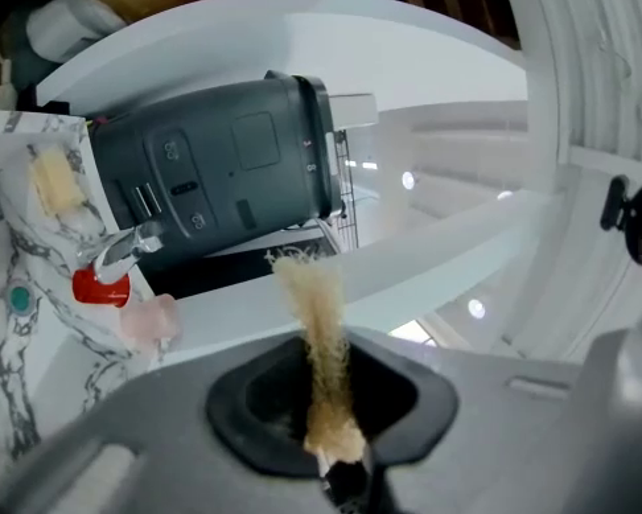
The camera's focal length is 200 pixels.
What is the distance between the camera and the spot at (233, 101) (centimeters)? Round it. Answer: 47 cm, roughly.
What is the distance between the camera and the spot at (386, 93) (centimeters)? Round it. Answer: 151 cm, roughly.
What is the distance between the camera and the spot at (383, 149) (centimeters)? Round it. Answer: 547 cm, roughly.
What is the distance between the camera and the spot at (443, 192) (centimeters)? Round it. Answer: 494 cm, roughly.
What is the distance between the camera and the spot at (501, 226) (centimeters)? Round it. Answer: 72 cm, roughly.
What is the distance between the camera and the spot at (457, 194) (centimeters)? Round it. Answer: 463 cm, roughly.
